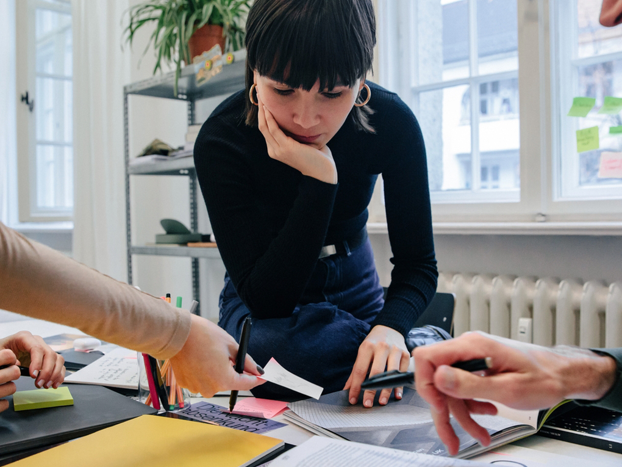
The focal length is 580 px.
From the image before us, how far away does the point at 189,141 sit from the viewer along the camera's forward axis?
2412 mm

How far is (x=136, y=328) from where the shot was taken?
0.63 metres

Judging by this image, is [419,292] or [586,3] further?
[586,3]

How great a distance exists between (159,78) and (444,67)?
48.4 inches

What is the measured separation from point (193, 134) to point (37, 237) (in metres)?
2.39

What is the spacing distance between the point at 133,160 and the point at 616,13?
7.39 ft

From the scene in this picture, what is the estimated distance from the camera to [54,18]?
13.8 feet

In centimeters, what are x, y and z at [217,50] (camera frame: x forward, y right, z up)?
(226, -36, 71)

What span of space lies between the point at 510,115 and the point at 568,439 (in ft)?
5.52

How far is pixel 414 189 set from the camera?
1265 millimetres

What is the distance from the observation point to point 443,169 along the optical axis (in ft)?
7.95

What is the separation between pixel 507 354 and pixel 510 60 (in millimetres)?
1844

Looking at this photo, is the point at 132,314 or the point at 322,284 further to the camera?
the point at 322,284

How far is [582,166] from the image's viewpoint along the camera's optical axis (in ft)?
6.74

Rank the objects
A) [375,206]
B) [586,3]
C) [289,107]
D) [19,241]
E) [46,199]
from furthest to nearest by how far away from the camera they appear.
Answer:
[46,199] > [375,206] > [586,3] > [289,107] > [19,241]

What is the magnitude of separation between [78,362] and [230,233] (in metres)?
0.41

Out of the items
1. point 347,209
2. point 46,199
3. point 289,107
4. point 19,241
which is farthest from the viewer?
point 46,199

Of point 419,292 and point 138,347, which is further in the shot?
point 419,292

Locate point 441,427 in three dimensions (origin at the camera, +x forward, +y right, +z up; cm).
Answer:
(64, 14, -21)

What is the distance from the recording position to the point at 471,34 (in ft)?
7.46

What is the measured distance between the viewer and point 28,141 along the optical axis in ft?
12.6

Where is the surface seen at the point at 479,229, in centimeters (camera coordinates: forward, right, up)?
(202, 59, 2)

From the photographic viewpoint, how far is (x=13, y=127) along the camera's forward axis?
13.9 ft
